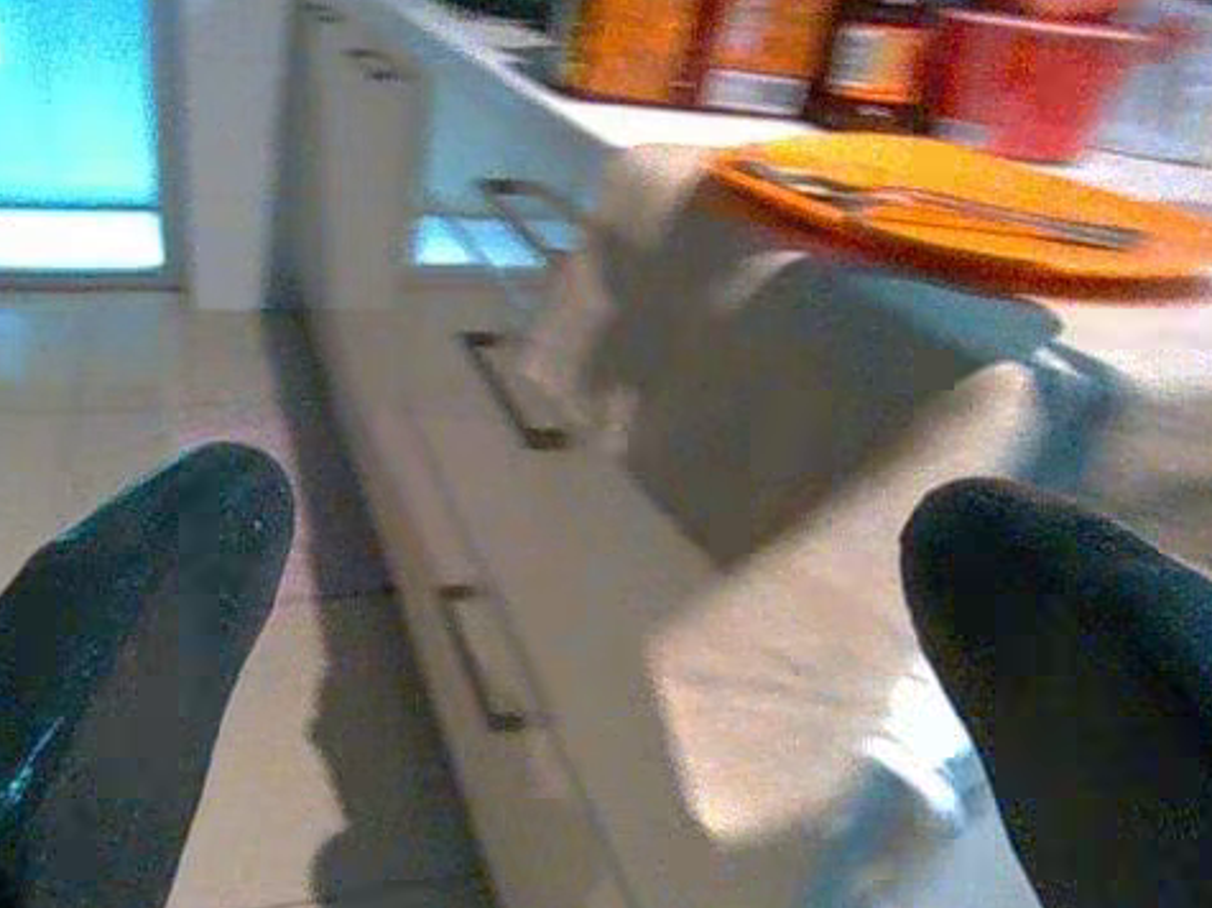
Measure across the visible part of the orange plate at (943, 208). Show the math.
Physical size ≈ 19.9 cm
Edge pixels: (737, 150), (1201, 282)
Apparent size = sqrt((1201 - 737)^2 + (282 - 150)^2) = 482 px
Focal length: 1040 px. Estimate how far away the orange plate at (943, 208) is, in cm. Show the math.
Distance = focal length * physical size / apparent size = 1040 * 19.9 / 482 = 42.9 cm
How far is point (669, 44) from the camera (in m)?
0.66
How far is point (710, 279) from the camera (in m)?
0.44
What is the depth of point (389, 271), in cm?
111.6
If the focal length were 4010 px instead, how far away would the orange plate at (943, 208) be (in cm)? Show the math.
Distance = focal length * physical size / apparent size = 4010 * 19.9 / 482 = 165.6 cm
